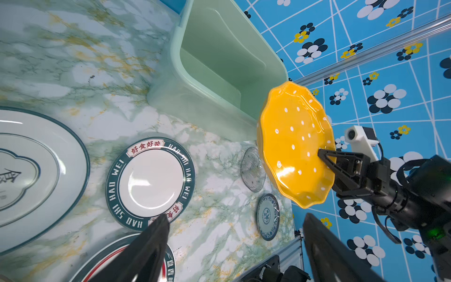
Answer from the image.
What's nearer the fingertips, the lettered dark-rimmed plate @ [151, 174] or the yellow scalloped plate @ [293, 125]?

the yellow scalloped plate

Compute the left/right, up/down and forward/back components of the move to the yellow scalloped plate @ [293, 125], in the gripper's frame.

11.2 cm to the right, 3.3 cm down, 20.4 cm forward

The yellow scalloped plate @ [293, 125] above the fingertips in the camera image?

yes

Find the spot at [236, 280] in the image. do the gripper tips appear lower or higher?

higher

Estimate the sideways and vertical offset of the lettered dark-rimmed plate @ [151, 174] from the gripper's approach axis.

18.4 cm to the left, 15.1 cm down

